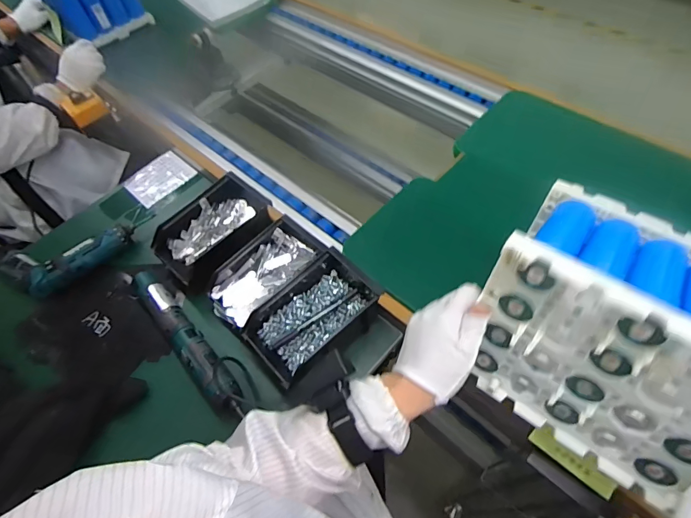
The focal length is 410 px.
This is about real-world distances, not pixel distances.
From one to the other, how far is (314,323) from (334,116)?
90.3cm

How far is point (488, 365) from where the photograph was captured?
436 mm

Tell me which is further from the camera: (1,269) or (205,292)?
(1,269)

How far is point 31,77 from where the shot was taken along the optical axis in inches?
51.25

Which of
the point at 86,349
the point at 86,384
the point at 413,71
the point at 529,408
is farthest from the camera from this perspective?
the point at 413,71

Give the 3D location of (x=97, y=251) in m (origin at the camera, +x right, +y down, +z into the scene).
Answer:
(-0.404, -0.012, 0.667)

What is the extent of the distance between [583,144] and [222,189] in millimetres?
621

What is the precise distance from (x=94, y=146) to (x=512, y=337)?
1013mm

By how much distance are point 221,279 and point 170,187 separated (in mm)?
289

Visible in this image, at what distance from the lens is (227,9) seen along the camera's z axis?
1.051 metres

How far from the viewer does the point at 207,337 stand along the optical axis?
0.584 metres

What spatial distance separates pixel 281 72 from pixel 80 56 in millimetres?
492

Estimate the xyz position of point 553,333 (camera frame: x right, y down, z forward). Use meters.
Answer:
(0.187, 0.067, 0.369)

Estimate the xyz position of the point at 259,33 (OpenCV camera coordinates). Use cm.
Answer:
(-23.0, -60.4, 109.2)

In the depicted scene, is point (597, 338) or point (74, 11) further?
point (74, 11)

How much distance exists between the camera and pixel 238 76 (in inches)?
43.73

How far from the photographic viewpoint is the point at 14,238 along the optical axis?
1004 millimetres

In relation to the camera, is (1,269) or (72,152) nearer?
(1,269)

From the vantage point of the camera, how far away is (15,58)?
117.3 centimetres

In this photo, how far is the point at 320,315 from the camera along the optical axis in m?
0.551

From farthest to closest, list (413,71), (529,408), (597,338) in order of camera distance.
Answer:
1. (413,71)
2. (529,408)
3. (597,338)

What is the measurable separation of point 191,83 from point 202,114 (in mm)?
78

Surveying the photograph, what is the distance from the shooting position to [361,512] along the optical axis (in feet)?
1.609
